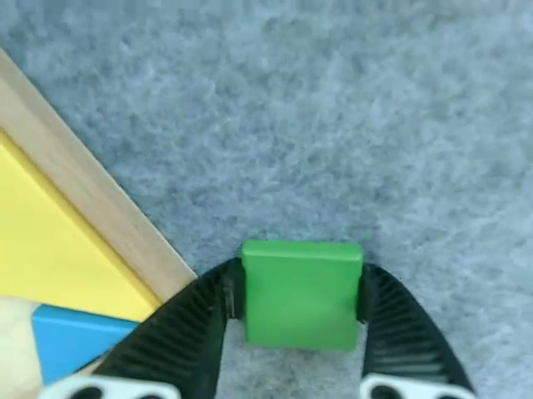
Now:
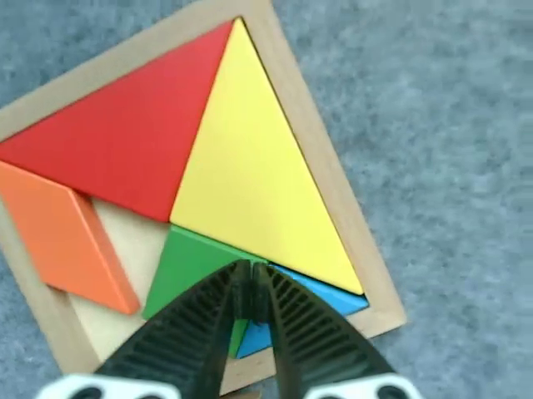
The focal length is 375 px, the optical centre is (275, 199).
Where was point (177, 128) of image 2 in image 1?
out of view
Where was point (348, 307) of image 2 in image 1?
hidden
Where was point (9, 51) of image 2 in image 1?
out of view
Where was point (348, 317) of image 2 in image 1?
hidden
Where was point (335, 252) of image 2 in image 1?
[122, 281]
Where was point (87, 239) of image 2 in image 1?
out of view
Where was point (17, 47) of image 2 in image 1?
out of view
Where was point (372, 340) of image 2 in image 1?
hidden
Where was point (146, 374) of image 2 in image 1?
on the gripper
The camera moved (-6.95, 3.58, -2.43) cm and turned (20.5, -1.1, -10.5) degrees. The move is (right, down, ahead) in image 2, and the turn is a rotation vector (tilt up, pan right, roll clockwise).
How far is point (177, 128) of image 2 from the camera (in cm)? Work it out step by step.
Same point in image 1: out of view, so can't triangulate
Depth by eye ≈ 12.2 cm
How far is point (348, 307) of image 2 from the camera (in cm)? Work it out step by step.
Same point in image 1: hidden, so can't triangulate
Depth by eye ≈ 12.4 cm
